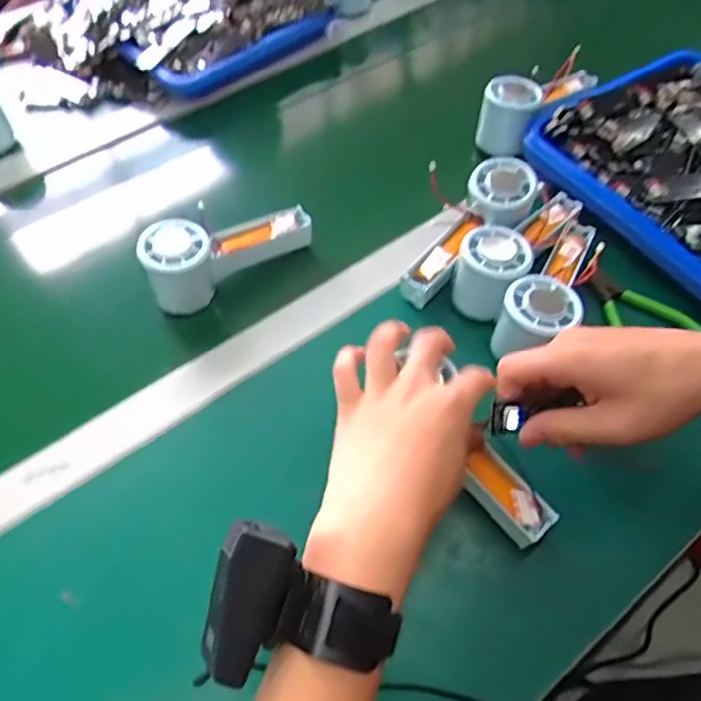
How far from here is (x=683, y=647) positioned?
0.478 m

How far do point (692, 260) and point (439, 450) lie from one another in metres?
0.306

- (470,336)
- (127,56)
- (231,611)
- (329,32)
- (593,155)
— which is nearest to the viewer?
(231,611)

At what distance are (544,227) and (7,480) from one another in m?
0.492

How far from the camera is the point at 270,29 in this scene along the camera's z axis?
2.243ft

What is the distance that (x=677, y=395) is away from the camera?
32.4 centimetres

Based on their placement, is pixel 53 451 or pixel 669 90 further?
pixel 669 90

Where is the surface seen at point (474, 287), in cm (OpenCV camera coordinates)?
(9.9, -5.0, 46.7)

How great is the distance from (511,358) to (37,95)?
2.083ft

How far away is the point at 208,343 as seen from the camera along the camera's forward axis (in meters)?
0.584

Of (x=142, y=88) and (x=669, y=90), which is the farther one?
(x=142, y=88)

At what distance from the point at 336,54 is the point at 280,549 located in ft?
2.051

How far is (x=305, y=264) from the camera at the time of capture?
1.872 ft

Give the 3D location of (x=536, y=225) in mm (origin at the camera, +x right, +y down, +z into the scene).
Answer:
(172, -115, 539)

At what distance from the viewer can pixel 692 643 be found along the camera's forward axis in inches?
18.88

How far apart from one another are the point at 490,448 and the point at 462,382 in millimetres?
76

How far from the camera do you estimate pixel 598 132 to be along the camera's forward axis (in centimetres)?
56.3

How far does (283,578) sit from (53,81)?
2.207 ft

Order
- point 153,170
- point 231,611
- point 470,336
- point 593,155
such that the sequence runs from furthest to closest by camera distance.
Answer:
1. point 153,170
2. point 593,155
3. point 470,336
4. point 231,611

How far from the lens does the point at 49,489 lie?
1.400 feet

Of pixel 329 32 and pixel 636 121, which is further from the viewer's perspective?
pixel 329 32

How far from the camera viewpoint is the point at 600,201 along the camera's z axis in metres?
0.511

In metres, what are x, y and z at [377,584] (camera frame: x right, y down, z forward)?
(0.013, 0.115, 0.288)
